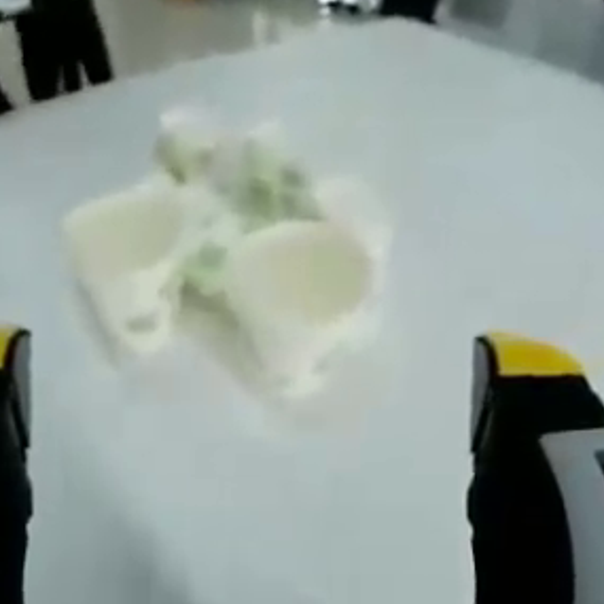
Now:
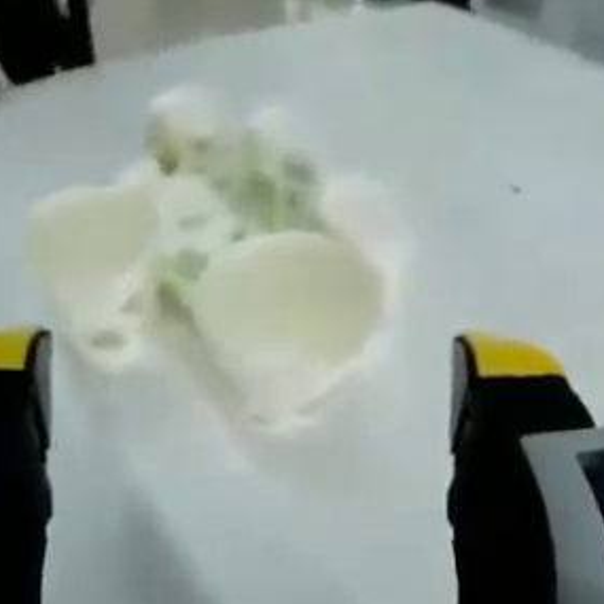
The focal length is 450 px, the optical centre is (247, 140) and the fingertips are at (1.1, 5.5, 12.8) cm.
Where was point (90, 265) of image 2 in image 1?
[123, 260]
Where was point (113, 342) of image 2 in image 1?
[146, 325]
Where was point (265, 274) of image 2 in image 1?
[275, 259]
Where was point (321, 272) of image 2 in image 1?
[321, 256]
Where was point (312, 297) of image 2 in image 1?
[314, 278]
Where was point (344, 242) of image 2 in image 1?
[338, 231]
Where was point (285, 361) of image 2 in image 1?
[296, 333]
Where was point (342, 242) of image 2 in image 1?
[336, 231]
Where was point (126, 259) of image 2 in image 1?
[157, 253]
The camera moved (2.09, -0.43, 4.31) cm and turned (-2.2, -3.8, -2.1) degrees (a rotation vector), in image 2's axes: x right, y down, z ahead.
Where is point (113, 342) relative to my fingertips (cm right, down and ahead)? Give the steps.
Match in image 1: (146, 325)
Lens distortion: too large to triangulate
Depth ≈ 19.9 cm
Right of the camera ≈ -6.6 cm
Down from the camera ≈ 10.0 cm
Offset = (right, down, depth) − fingertips = (-6.6, 10.0, 19.9) − (1.1, 5.5, 12.8) = (-7.7, 4.5, 7.1) cm
If I closed now, would that point be between the fingertips? no
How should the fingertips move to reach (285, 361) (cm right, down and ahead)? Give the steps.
Match in image 1: (296, 333)
Lens distortion: too large to triangulate
Depth ≈ 14.7 cm
Right of the camera ≈ 1.4 cm
Down from the camera ≈ 7.9 cm
Offset = (right, down, depth) − fingertips = (1.4, 7.9, 14.7) − (1.1, 5.5, 12.8) = (0.3, 2.4, 1.9) cm
If I closed now, would that point be between the fingertips? no
